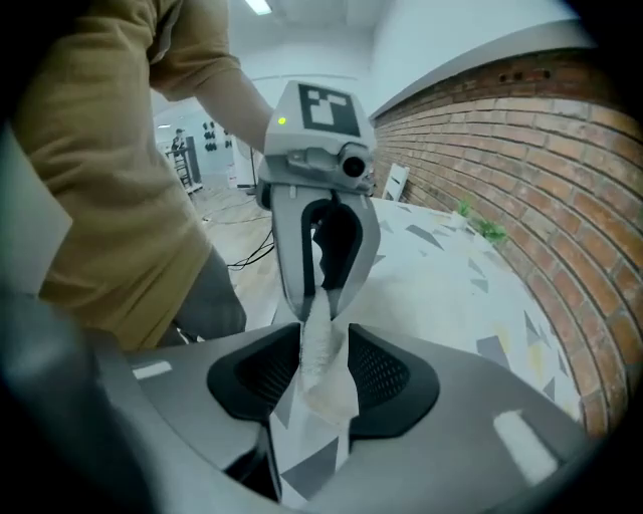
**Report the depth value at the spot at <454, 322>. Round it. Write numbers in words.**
sixteen centimetres

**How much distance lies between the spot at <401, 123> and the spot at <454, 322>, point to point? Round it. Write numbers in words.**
one hundred sixty centimetres

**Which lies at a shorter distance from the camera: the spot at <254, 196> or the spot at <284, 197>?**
the spot at <284, 197>

